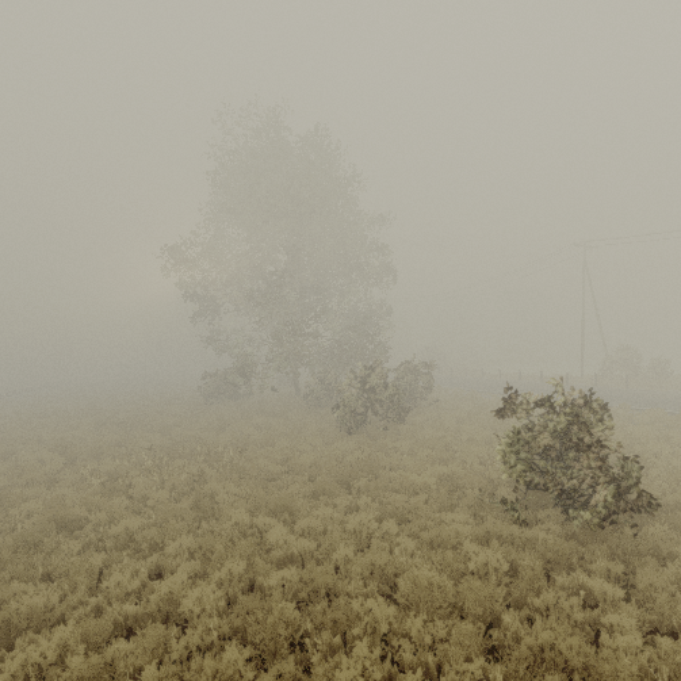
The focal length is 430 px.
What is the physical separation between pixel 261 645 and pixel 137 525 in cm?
520

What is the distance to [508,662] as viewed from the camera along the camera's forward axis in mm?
4633

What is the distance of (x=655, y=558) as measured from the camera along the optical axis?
6.85 meters

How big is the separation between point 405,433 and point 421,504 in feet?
25.7

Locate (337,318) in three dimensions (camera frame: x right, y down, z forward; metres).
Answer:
(-0.13, -1.35, 29.01)

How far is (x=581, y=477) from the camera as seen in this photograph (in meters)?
7.94

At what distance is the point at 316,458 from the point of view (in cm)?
1415

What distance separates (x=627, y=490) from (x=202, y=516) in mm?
8968

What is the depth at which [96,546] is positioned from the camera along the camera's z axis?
926cm

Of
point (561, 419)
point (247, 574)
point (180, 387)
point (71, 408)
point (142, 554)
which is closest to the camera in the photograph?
point (247, 574)

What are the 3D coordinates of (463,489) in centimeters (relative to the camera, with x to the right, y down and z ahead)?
(308, 373, 1046)

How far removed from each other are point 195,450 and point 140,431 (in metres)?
6.18

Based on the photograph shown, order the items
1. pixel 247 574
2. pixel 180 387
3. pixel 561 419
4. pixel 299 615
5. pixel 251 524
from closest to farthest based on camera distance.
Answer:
pixel 299 615 < pixel 247 574 < pixel 561 419 < pixel 251 524 < pixel 180 387

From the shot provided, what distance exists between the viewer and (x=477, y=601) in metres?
5.60

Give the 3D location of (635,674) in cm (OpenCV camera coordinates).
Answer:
(313, 355, 425)

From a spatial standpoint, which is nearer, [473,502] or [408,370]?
[473,502]

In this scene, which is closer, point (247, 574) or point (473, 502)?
point (247, 574)

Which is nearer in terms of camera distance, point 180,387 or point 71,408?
point 71,408

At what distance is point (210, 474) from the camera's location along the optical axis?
1320 cm

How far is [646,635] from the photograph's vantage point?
5.44 meters

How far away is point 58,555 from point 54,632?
2809 mm

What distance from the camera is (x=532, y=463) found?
879 centimetres
